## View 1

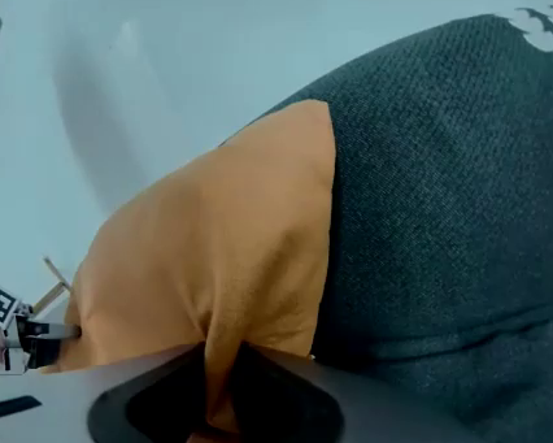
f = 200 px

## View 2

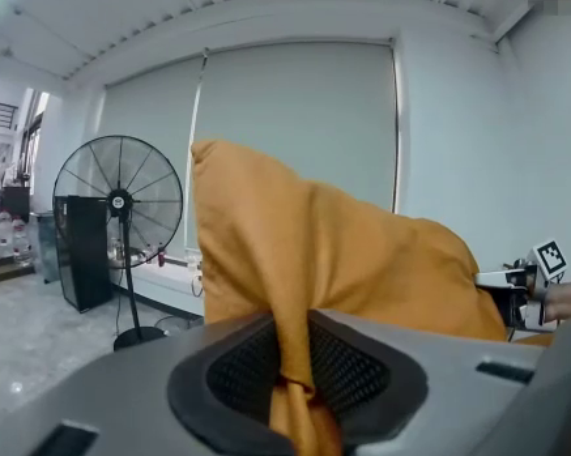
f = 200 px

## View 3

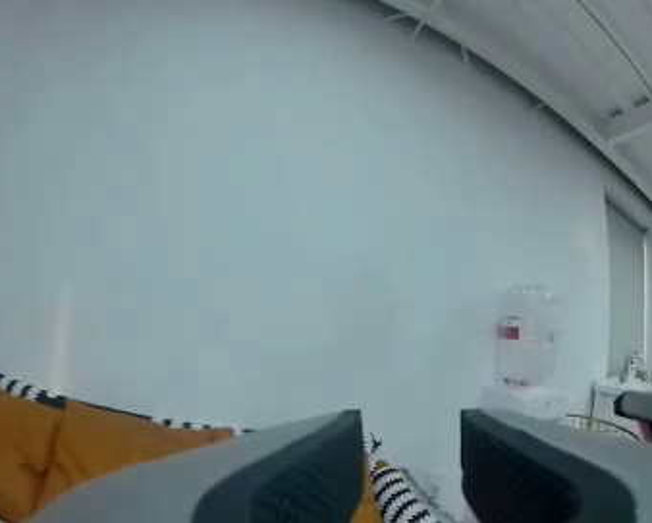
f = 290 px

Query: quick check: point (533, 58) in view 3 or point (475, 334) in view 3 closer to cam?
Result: point (475, 334) in view 3
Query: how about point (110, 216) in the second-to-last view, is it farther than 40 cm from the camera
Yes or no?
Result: yes
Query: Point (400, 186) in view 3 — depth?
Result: 127 cm
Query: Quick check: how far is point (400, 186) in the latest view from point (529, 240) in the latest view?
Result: 89 cm
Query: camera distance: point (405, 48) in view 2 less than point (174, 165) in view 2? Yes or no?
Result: yes
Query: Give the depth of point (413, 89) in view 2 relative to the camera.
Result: 106 cm
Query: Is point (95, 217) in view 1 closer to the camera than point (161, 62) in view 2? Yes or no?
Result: yes
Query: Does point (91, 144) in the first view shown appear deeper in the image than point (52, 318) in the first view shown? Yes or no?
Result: no
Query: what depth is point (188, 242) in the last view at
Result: 103 cm
